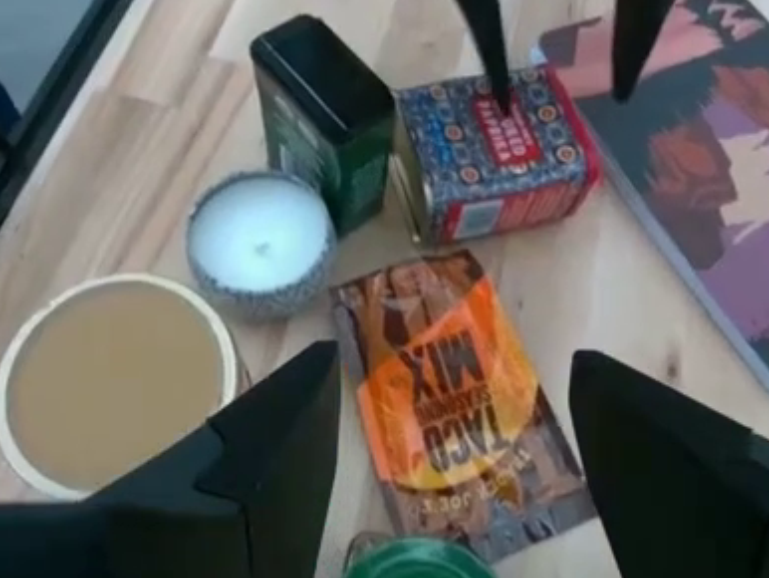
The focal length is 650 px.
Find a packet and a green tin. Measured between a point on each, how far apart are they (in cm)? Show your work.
Packet: at (479, 471), depth: about 26.1 cm
Green tin: at (323, 92), depth: about 23.7 cm
Offset in the image plane: about 15.9 cm
Depth offset = 26.1 - 23.7 = 2.4 cm
Distance = sqrt(offset in the image plane^2 + depth offset^2) = sqrt(15.9^2 + 2.4^2) = 16.1 cm
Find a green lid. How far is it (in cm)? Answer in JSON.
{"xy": [421, 577], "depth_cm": 14.8}
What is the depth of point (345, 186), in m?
0.263
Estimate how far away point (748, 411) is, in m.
0.283
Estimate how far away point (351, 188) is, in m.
0.268
